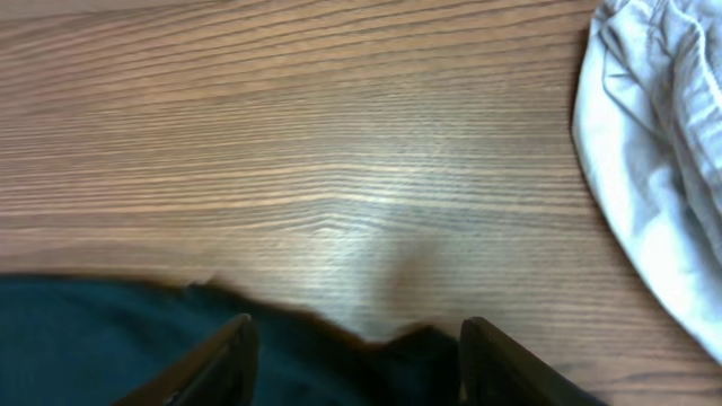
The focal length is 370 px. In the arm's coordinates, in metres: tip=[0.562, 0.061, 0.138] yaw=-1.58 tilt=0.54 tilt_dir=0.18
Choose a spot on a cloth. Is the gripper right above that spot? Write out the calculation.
Cloth: pixel (648, 114)
Spot straight below the gripper: (383, 276)
Offset right in the picture ≈ 0.145 m
Offset up in the picture ≈ 0.093 m
Picture right, in the arm's axes = (cos(yaw), sin(yaw)) = (cos(-1.58), sin(-1.58)) = (-0.009, -1.000)
Picture up, in the arm's axes = (-sin(yaw), cos(yaw)) = (1.000, -0.009)
Move = offset right × picture right + offset up × picture up = 0.145 × (-0.009, -1.000) + 0.093 × (1.000, -0.009) = (0.092, -0.146) m
New position = tip + move = (0.562, 0.061) + (0.092, -0.146) = (0.654, -0.085) m
Distance to move = √(0.092² + (-0.146)²) = 0.173 m
Lined up (within 0.02 m)? 0.173 ≥ 0.02, so no
